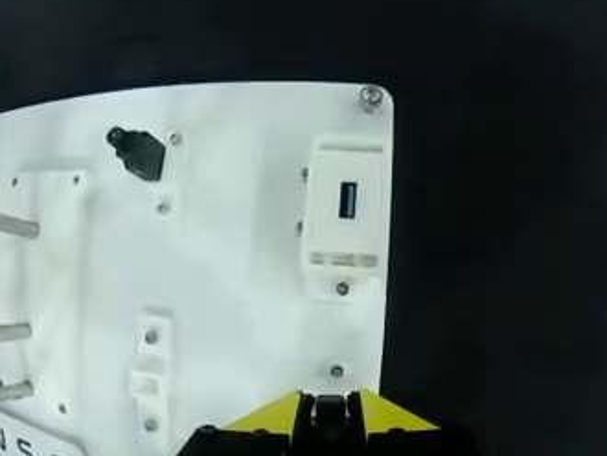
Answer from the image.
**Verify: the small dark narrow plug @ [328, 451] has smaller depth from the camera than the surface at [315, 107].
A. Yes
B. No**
A

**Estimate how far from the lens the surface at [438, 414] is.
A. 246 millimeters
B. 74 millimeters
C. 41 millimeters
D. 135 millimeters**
D

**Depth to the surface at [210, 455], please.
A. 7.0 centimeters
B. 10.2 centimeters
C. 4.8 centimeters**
A

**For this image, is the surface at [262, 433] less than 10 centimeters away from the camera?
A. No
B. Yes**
B

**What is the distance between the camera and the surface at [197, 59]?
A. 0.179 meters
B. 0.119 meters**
A

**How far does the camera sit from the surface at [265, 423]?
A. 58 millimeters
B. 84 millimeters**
B

